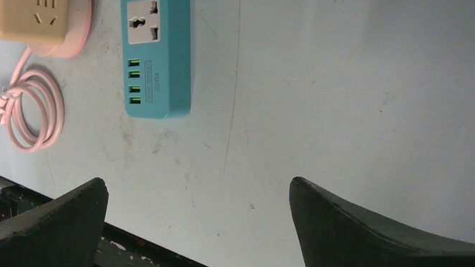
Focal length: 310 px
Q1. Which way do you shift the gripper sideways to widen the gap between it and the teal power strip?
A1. right

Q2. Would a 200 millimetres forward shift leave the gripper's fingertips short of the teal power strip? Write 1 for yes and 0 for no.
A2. 0

